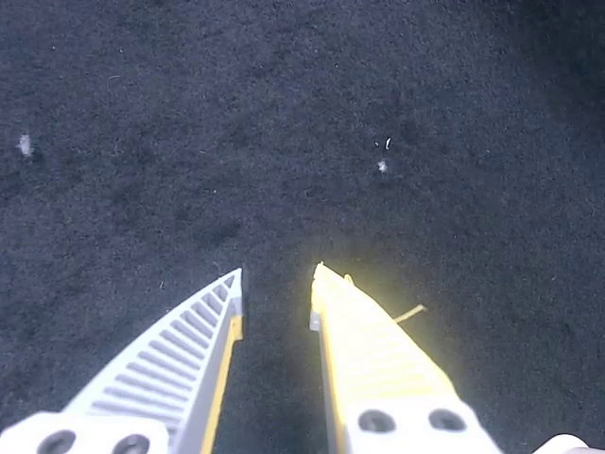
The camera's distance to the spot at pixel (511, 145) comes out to 26.4 cm.
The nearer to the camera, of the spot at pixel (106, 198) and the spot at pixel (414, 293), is the spot at pixel (106, 198).
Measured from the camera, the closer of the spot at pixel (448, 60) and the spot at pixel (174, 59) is the spot at pixel (174, 59).
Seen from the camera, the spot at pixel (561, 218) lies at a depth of 26.0 cm.
